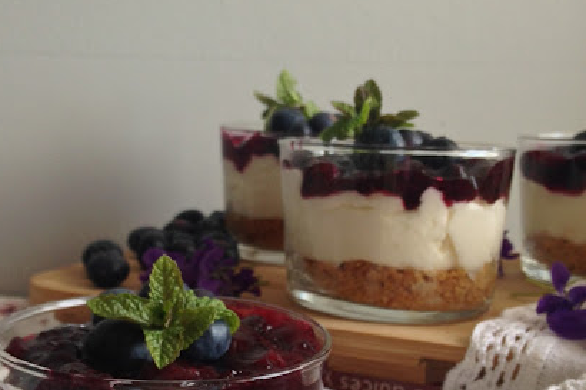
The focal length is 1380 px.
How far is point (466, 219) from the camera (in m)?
0.481
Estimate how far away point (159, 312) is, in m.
0.354
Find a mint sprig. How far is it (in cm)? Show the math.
Position in the image: (166, 312)
Endpoints: (89, 300), (239, 323)
Size in the image = sqrt((239 - 89)**2 + (323 - 300)**2) = 152 px
True size ~ 3.9 cm
Depth = focal length * true size / size in the image = 1380 * 3.9 / 152 = 35.4 cm
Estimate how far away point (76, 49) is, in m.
0.621
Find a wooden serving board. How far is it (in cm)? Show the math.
Position in the image: (350, 339)
Endpoints: (29, 287), (535, 300)
Size in the image = sqrt((535 - 29)**2 + (300 - 287)**2) = 506 px
True size ~ 17.3 cm
Depth = focal length * true size / size in the image = 1380 * 17.3 / 506 = 47.2 cm
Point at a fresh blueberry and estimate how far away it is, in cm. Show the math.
Position in the image: (115, 347)
Endpoints: (83, 346), (149, 352)
Size in the image = sqrt((149 - 83)**2 + (352 - 346)**2) = 66 px
True size ~ 1.6 cm
Depth = focal length * true size / size in the image = 1380 * 1.6 / 66 = 33.5 cm
